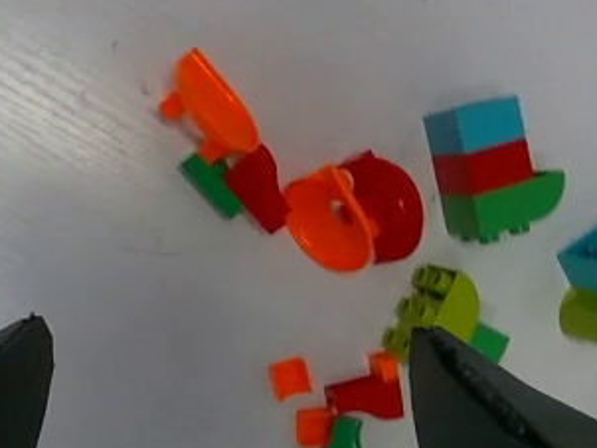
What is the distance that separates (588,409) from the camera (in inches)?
16.00

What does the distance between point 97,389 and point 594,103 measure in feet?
0.903

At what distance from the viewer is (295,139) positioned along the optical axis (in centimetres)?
34.7

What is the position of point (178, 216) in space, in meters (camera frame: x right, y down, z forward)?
(-0.052, -0.003, 0.334)

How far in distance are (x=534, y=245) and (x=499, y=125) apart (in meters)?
0.077

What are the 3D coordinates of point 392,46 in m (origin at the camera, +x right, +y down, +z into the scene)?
(0.043, -0.081, 0.358)

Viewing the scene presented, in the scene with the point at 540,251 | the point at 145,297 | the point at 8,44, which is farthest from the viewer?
the point at 540,251

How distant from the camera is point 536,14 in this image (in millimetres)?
379

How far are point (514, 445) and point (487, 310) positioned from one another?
302mm

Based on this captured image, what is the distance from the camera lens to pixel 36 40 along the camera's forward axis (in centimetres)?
31.1

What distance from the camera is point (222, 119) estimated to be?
0.310 m

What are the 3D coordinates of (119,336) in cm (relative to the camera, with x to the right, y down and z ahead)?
(-7.7, 4.9, 33.0)

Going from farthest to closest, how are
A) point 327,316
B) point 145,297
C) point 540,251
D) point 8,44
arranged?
point 540,251, point 327,316, point 145,297, point 8,44

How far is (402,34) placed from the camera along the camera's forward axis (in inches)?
14.11

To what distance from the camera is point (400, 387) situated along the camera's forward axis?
0.356 metres

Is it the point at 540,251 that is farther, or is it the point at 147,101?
the point at 540,251

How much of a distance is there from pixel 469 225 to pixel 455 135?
0.042 meters

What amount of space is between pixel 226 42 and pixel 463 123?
0.354ft

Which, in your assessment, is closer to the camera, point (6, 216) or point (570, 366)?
point (6, 216)

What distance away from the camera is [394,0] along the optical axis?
1.169 feet

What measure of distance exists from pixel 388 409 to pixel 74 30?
0.707ft

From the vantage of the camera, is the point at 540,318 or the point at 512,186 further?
the point at 540,318

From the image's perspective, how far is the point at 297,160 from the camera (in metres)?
0.348
